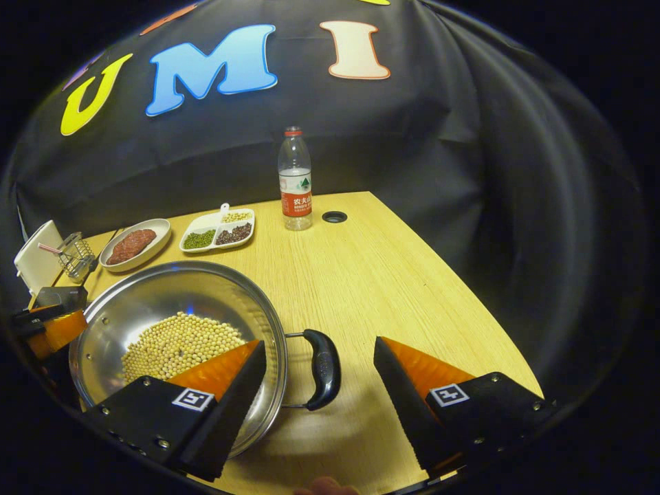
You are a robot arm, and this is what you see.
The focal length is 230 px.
The nearer to the camera, of the spot at (395, 117) and the spot at (447, 392), is the spot at (447, 392).
When the spot at (232, 259) and the spot at (454, 331) are compared by distance to the camera, the closer is the spot at (454, 331).
The camera sees the spot at (306, 266) at a depth of 338 mm.
In this image, the depth of the spot at (308, 201) is roughly 410 mm.
As far as I can tell, the spot at (430, 157) is 531 mm from the camera.
The real-world distance between the spot at (447, 392) and the spot at (232, 259) is approximately 369 mm.
The spot at (454, 331) lies at a distance from the spot at (430, 157) of about 525 mm.
